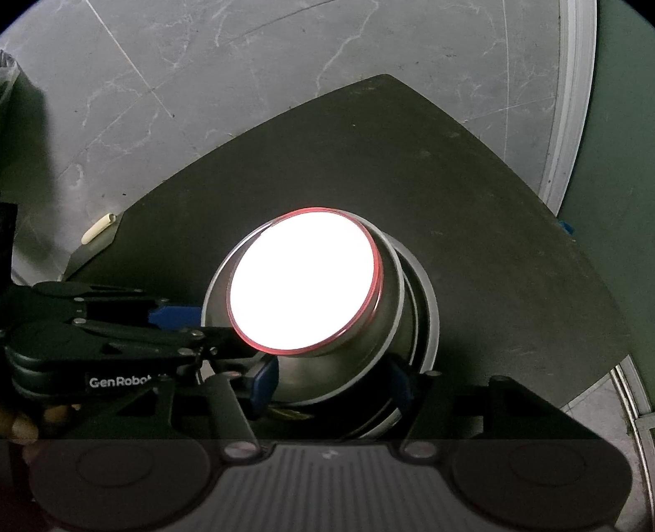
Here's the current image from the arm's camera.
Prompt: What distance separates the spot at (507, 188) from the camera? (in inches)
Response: The distance from the camera to the spot at (507, 188) is 9.5 in.

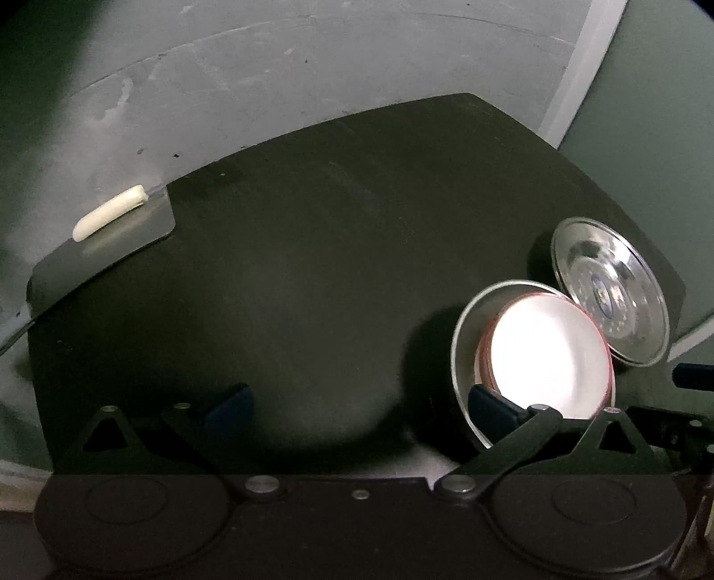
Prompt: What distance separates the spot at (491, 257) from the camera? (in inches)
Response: The distance from the camera to the spot at (491, 257) is 10.4 in.

